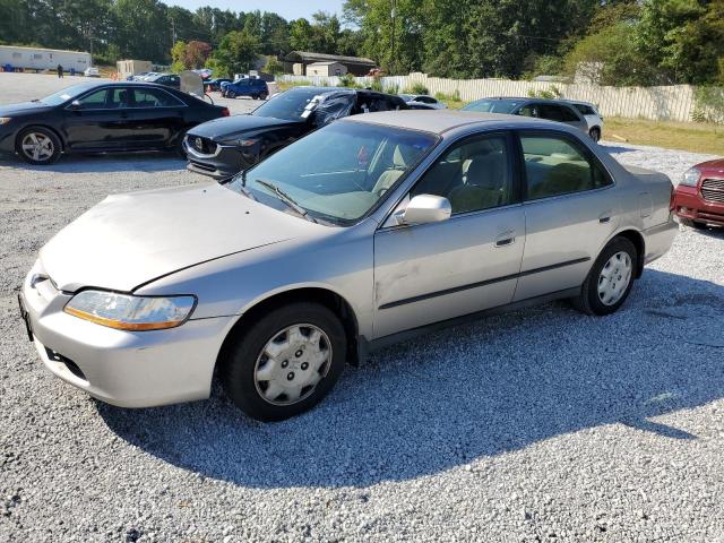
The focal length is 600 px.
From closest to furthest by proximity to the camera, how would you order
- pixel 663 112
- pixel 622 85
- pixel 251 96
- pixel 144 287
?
pixel 144 287 < pixel 663 112 < pixel 622 85 < pixel 251 96

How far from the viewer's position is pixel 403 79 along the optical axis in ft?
150

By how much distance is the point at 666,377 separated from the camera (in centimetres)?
389

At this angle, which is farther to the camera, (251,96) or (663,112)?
(251,96)

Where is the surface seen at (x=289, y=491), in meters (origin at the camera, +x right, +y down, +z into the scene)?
(-0.33, 0.99, 2.71)

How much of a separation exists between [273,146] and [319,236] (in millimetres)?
6506

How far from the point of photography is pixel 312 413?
331 cm

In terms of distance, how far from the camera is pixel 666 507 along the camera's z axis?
2.72 meters

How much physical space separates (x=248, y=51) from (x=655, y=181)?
230 feet

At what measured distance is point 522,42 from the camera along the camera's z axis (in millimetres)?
58594

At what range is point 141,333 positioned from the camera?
2.72 meters

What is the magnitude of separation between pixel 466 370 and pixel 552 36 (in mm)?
62941

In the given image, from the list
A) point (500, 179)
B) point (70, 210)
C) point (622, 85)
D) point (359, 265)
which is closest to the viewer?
point (359, 265)

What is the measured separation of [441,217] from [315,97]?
8.02 metres

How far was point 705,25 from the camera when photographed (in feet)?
98.8

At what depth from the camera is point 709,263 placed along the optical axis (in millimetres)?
6371

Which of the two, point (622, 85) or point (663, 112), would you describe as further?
point (622, 85)

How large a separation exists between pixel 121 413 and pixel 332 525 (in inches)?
55.6

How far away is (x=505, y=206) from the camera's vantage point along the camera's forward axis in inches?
155

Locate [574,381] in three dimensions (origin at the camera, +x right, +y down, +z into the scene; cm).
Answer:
(133, 69, 378)

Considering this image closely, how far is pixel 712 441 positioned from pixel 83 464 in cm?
320

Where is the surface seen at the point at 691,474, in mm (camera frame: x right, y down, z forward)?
(1612, 993, 2945)

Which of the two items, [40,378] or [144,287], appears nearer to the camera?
[144,287]
